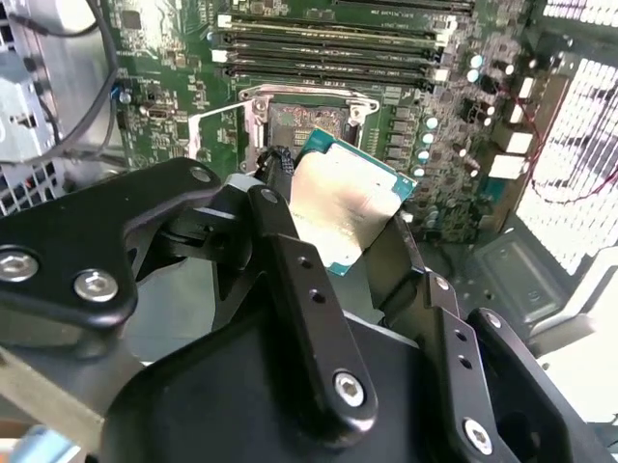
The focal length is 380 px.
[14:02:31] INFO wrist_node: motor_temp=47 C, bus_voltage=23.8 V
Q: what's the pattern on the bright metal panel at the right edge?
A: grid of small holes
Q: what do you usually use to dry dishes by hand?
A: a tea towel
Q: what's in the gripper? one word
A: CPU
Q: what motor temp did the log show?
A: The motor temp was 47 C.
Q: Estimate the true distance between the cpu at <340, 204> and the spot at pixel <402, 438>. (in m) A rough figure will do.
A: Roughly 0.09 metres.
Q: Let me know the depth of the cpu at <340, 204>. (in m) A rough figure will do.
A: Roughly 0.15 metres.
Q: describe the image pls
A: A black robot gripper holds a CPU above a green motherboard, near an open socket and a row of memory slots.
